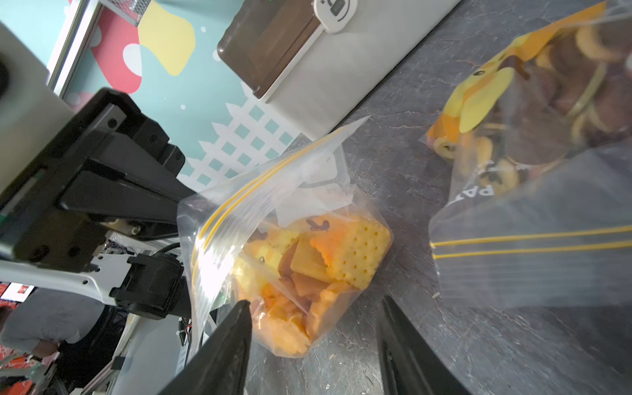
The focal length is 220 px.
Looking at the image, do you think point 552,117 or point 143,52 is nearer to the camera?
point 552,117

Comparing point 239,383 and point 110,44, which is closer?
point 239,383

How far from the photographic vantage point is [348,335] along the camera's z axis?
21.3cm

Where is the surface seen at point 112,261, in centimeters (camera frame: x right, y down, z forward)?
(-30.6, 10.2, 34.1)

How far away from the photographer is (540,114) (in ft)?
0.425

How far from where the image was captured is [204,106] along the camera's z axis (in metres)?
0.527

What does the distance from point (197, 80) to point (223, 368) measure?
21.98 inches

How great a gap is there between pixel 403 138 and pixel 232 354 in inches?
10.98

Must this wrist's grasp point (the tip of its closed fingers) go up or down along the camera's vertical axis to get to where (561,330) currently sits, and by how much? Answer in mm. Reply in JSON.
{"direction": "down", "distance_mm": 24}

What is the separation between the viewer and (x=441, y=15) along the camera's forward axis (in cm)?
32.9

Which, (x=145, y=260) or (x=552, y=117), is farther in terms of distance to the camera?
(x=145, y=260)

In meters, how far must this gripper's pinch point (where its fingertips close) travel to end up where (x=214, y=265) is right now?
0.055

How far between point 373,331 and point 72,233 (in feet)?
0.731

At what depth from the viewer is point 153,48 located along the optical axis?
448 millimetres

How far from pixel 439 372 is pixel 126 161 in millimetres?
164

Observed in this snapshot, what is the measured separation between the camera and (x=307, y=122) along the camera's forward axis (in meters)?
0.391

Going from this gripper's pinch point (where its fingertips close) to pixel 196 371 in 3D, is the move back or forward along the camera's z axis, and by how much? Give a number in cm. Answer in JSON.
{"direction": "back", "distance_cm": 3.4}

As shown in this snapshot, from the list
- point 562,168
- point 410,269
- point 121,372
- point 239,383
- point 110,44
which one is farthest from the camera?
point 121,372

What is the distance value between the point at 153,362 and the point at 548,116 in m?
0.738

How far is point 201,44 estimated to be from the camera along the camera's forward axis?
459mm

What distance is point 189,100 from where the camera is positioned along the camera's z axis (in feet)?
1.687

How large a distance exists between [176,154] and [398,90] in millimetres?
309

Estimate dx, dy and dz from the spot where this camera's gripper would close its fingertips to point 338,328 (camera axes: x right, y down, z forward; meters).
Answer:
(0.028, 0.079, 0.129)

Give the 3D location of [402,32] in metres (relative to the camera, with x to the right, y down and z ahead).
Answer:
(0.136, -0.219, 0.327)

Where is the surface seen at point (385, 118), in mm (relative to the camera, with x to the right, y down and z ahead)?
(111, -100, 327)

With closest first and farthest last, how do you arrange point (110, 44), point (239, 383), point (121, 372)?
point (239, 383)
point (110, 44)
point (121, 372)

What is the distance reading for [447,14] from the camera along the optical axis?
33.5cm
